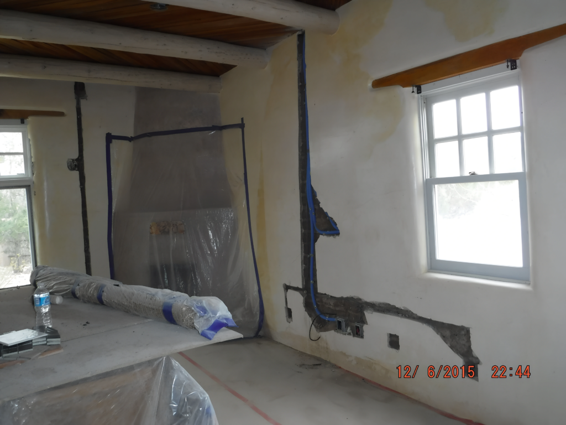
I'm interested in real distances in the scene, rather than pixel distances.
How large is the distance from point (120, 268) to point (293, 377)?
272cm

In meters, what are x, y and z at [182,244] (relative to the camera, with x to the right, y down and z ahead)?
(-1.13, 0.36, 4.49)

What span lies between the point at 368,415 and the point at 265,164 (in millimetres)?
2466

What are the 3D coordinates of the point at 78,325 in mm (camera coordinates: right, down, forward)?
(-1143, 631, 2232)

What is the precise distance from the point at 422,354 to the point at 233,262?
2.31m

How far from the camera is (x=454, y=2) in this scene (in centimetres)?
237

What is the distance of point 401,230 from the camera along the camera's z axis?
2.79 m

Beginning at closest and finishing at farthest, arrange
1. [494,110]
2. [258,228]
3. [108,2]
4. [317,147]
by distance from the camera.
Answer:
[494,110]
[108,2]
[317,147]
[258,228]

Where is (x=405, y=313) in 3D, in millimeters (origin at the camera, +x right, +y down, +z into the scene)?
(861, 706, 2801)

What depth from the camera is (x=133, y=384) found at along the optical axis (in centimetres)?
187

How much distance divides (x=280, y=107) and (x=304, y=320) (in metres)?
2.03

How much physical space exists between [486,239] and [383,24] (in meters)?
1.62

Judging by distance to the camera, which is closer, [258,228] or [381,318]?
[381,318]

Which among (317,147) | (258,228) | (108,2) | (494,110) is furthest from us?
(258,228)

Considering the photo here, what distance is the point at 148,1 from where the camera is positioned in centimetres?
255

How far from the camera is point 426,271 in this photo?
8.91ft

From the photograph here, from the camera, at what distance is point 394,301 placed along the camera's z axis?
287 centimetres

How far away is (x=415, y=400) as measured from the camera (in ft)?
9.02

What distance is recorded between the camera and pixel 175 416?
192 cm

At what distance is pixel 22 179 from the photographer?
478 cm

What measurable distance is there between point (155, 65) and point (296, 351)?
10.7 ft

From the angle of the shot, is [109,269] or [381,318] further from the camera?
[109,269]

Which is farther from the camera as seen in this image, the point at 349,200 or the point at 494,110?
the point at 349,200
